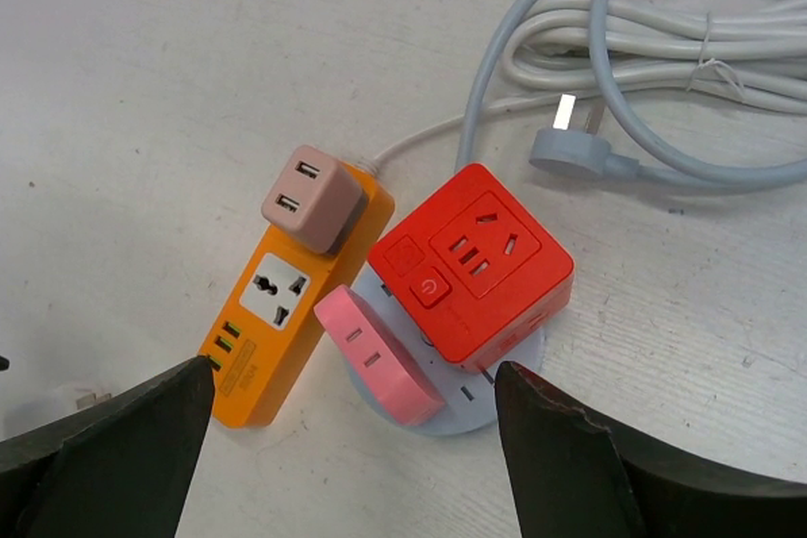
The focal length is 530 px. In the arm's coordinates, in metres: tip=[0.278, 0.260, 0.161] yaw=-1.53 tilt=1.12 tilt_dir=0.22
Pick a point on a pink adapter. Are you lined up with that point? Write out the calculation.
Pink adapter: at (375, 353)
Where the gripper would land if lowered vertically: (412, 387)
Error right in the picture ≈ -0.014 m
Error up in the picture ≈ 0.014 m
Picture right, in the arm's axes = (cos(yaw), sin(yaw)) = (cos(-1.53), sin(-1.53)) = (0.041, -0.999)
Picture up, in the arm's axes = (-sin(yaw), cos(yaw)) = (0.999, 0.041)
Move = error right × picture right + error up × picture up = -0.014 × (0.041, -0.999) + 0.014 × (0.999, 0.041) = (0.013, 0.015) m
New position = tip + move = (0.278, 0.260) + (0.013, 0.015) = (0.291, 0.275) m
Distance to move = √(0.013² + 0.015²) = 0.01985 m
Lined up (within 0.02 m)? 0.01985 < 0.02, so yes
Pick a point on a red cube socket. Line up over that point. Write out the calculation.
Red cube socket: at (476, 260)
Where the gripper would land if lowered vertically: (412, 387)
Error right in the picture ≈ 0.027 m
Error up in the picture ≈ 0.047 m
Picture right, in the arm's axes = (cos(yaw), sin(yaw)) = (cos(-1.53), sin(-1.53)) = (0.041, -0.999)
Picture up, in the arm's axes = (-sin(yaw), cos(yaw)) = (0.999, 0.041)
Move = error right × picture right + error up × picture up = 0.027 × (0.041, -0.999) + 0.047 × (0.999, 0.041) = (0.048, -0.025) m
New position = tip + move = (0.278, 0.260) + (0.048, -0.025) = (0.326, 0.235) m
Distance to move = √(0.048² + (-0.025)²) = 0.054 m
Lined up to begin with (within 0.02 m)? 0.054 ≥ 0.02, so no
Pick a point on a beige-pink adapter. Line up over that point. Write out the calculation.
Beige-pink adapter: at (311, 199)
Where the gripper would land if lowered vertically: (412, 387)
Error right in the picture ≈ -0.048 m
Error up in the picture ≈ 0.086 m
Picture right, in the arm's axes = (cos(yaw), sin(yaw)) = (cos(-1.53), sin(-1.53)) = (0.041, -0.999)
Picture up, in the arm's axes = (-sin(yaw), cos(yaw)) = (0.999, 0.041)
Move = error right × picture right + error up × picture up = -0.048 × (0.041, -0.999) + 0.086 × (0.999, 0.041) = (0.084, 0.051) m
New position = tip + move = (0.278, 0.260) + (0.084, 0.051) = (0.362, 0.311) m
Distance to move = √(0.084² + 0.051²) = 0.098 m
Lined up to begin with (within 0.02 m)? 0.098 ≥ 0.02, so no
